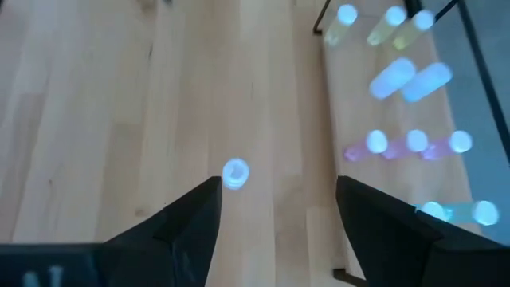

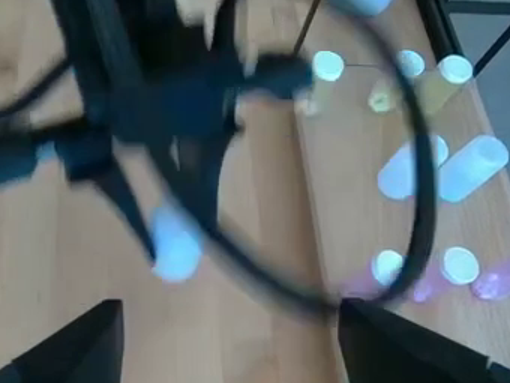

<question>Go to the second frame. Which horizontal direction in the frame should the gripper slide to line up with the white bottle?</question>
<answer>right</answer>
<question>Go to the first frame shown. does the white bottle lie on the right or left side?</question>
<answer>right</answer>
